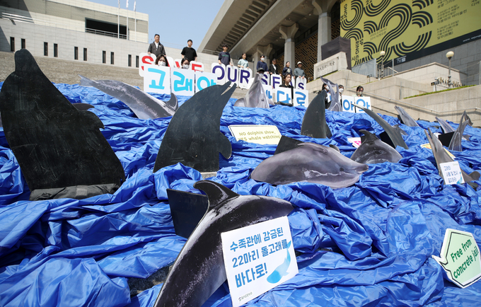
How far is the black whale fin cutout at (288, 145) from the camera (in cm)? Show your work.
Edge pixels: (274, 151), (303, 142)
True span ≈ 33.0 cm
Apparent span = √((303 − 274)² + (151 − 142)²) = 30 px
Focal length ≈ 240 px
Distance from the camera = focal length × true span ÷ apparent span = 240 × 33.0 ÷ 30 = 264.0 cm
